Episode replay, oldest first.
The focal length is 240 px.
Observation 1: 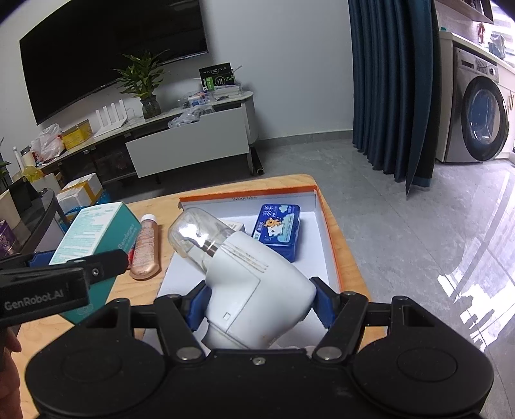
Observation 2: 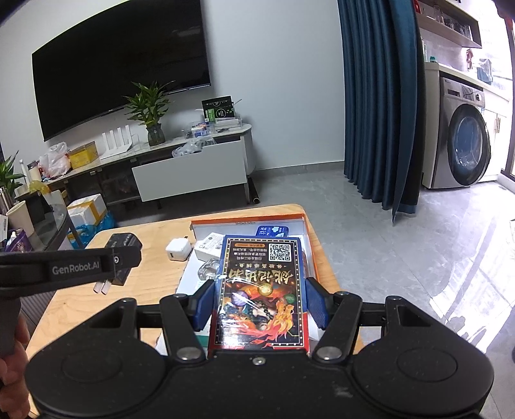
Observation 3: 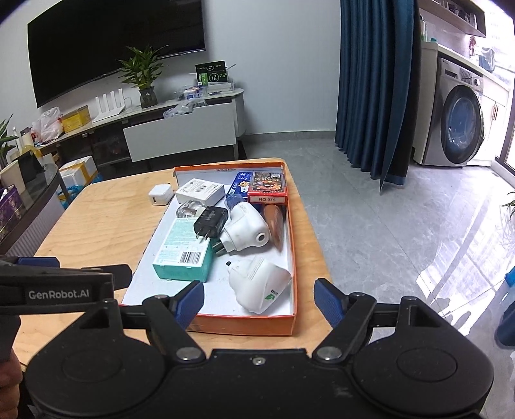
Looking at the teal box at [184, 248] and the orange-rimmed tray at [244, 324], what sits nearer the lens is the orange-rimmed tray.
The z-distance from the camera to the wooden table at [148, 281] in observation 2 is 0.408 m.
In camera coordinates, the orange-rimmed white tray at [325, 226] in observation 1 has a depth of 0.298 m.
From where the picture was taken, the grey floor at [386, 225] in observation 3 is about 0.958 m away.
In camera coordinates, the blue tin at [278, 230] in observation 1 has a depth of 0.311 m.
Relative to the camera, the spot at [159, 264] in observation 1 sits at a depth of 0.341 m.
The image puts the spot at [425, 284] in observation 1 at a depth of 0.650 m.
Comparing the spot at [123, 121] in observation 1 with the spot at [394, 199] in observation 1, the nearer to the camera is the spot at [394, 199] in observation 1.
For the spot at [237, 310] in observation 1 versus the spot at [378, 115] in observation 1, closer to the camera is the spot at [237, 310] in observation 1.
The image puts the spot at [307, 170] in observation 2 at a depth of 1.788 m.
